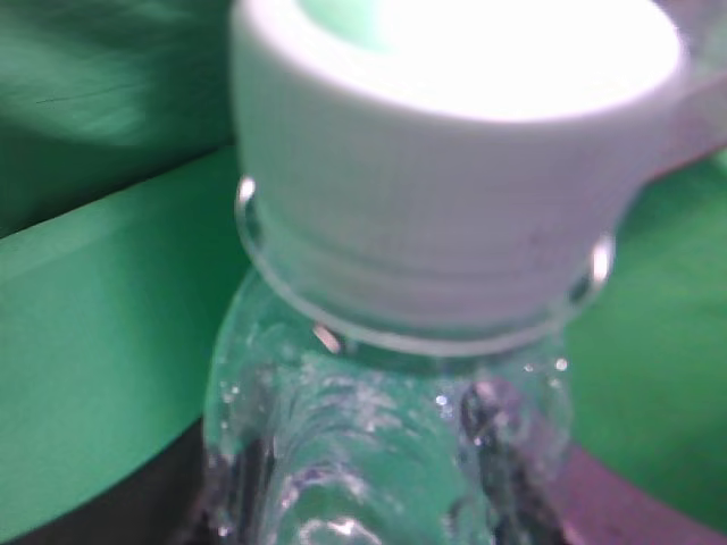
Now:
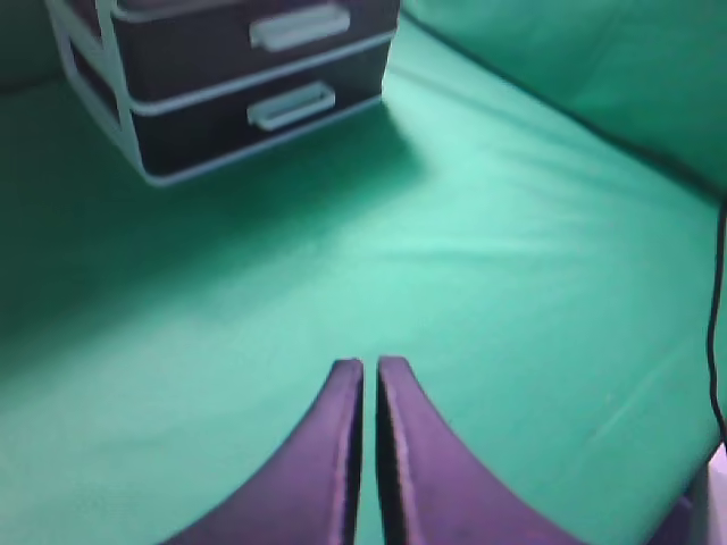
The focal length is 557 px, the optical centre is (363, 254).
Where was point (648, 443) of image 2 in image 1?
out of view
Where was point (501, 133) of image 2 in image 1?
out of view
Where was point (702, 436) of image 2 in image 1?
out of view
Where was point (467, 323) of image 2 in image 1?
out of view
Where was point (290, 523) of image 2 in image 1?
on the gripper
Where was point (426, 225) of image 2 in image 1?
out of view
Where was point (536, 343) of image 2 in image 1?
out of view
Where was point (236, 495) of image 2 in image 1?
on the gripper
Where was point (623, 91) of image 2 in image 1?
out of view
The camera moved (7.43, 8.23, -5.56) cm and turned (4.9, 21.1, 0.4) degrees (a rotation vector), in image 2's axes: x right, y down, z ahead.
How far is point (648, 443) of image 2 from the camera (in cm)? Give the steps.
In image 1: out of view, so can't triangulate
Depth by eye ~ 50.1 cm
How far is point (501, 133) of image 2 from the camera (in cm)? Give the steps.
In image 1: out of view, so can't triangulate
Depth by eye ~ 77.2 cm
